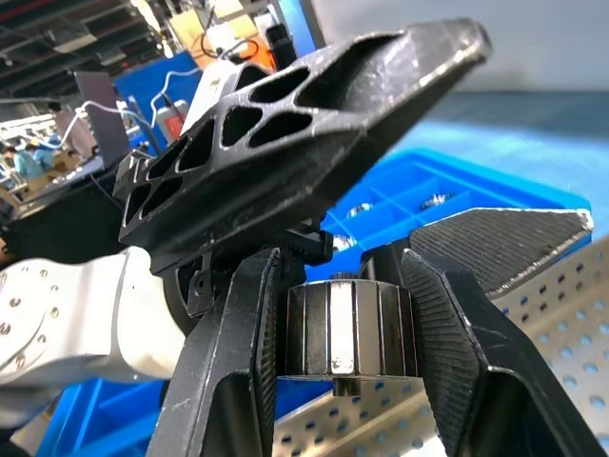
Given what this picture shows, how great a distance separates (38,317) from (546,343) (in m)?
0.270

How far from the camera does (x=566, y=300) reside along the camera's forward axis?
23.3 centimetres

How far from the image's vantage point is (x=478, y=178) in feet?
1.056

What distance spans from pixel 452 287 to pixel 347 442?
17.9cm

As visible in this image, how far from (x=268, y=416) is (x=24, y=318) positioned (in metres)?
0.131

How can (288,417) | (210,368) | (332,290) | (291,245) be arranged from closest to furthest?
(210,368) → (332,290) → (291,245) → (288,417)

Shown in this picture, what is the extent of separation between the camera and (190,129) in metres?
0.091

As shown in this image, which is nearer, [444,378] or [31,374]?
[444,378]

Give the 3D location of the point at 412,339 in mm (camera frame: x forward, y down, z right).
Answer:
(83, 25, 25)

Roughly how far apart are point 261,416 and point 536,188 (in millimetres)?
280

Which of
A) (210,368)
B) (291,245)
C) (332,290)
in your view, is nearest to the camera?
(210,368)

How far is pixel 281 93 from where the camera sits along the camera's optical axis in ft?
0.256

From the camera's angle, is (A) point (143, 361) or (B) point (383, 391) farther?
(B) point (383, 391)

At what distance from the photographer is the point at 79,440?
23.4 cm

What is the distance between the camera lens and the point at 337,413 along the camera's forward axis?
0.679 ft

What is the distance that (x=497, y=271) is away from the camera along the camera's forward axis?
0.102 meters

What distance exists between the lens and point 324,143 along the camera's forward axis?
0.225ft

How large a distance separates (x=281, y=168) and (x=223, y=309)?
3.0 cm

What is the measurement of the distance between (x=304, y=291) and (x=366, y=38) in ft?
0.175

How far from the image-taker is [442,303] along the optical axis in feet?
0.243

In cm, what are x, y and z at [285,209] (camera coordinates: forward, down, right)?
(7.9, -0.4, -0.3)

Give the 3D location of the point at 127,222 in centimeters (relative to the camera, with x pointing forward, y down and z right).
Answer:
(10.5, -0.2, -4.8)

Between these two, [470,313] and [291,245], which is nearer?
[470,313]
